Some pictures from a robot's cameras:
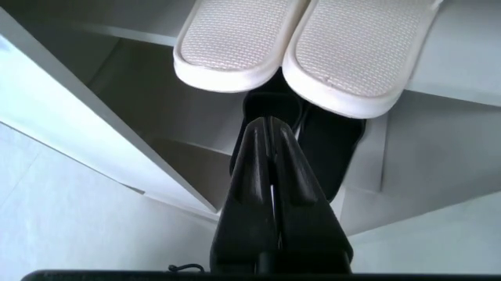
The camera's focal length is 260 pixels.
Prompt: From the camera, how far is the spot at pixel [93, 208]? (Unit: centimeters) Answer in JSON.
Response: {"answer_cm": 78.9}

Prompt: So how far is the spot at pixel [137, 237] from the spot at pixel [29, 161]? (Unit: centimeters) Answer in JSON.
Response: {"answer_cm": 52.5}

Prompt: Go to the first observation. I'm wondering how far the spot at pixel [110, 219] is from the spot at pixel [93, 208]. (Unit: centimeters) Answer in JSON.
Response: {"answer_cm": 7.6}

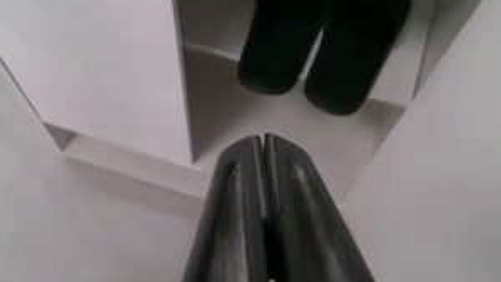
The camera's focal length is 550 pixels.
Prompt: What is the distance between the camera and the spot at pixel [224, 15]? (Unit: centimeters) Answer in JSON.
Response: {"answer_cm": 72.9}

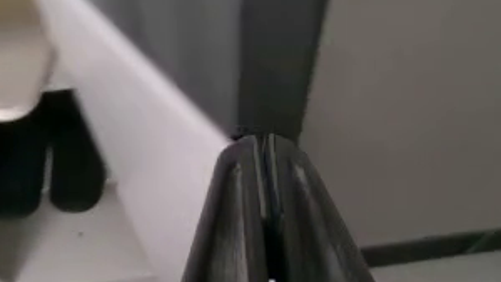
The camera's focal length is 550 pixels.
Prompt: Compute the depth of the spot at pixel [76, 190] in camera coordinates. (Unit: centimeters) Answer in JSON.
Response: {"answer_cm": 72.6}

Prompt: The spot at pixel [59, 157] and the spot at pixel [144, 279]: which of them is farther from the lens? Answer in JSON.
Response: {"answer": "spot at pixel [144, 279]"}

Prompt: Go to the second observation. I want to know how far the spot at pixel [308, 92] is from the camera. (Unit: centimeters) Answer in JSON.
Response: {"answer_cm": 68.6}

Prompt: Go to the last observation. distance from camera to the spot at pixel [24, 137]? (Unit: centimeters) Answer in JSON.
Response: {"answer_cm": 76.2}

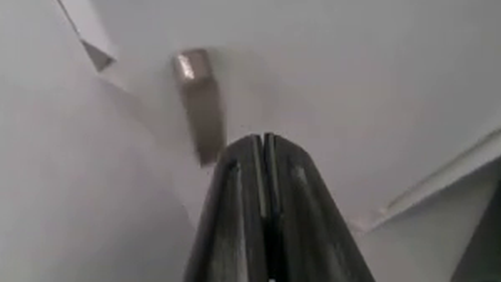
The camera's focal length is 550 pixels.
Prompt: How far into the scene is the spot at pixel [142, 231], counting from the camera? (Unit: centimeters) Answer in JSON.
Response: {"answer_cm": 92.6}

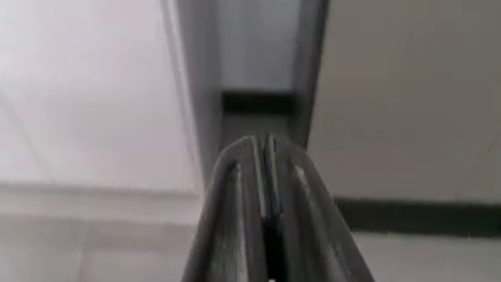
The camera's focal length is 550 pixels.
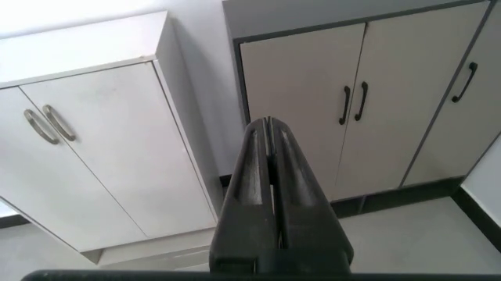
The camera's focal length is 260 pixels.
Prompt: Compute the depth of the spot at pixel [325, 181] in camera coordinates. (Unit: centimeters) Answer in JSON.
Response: {"answer_cm": 101.9}

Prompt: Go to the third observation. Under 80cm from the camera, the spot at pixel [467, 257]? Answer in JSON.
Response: {"answer": false}

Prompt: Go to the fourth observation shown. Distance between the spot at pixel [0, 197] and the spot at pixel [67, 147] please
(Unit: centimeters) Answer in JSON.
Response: {"answer_cm": 14.9}

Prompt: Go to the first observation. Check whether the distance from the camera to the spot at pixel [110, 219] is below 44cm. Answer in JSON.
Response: {"answer": false}

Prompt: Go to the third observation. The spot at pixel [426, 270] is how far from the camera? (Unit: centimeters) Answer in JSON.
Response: {"answer_cm": 112.1}

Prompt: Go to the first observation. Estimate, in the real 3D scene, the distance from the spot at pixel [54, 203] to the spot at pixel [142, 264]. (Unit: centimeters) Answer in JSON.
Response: {"answer_cm": 37.3}

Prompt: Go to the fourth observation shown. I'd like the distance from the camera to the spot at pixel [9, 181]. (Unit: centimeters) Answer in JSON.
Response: {"answer_cm": 95.0}

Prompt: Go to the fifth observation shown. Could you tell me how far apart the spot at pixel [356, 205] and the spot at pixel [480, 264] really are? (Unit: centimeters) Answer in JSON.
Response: {"answer_cm": 26.4}

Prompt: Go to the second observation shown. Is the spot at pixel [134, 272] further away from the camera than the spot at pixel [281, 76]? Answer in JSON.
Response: {"answer": true}

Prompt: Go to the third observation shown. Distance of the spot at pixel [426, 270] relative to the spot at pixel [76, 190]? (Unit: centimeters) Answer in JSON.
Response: {"answer_cm": 74.4}

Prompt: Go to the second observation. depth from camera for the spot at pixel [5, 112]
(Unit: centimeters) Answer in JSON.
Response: {"answer_cm": 107.4}

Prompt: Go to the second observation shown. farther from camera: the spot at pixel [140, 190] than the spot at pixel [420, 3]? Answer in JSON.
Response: {"answer": true}

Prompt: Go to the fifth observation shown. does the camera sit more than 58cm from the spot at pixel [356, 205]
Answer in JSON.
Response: {"answer": true}

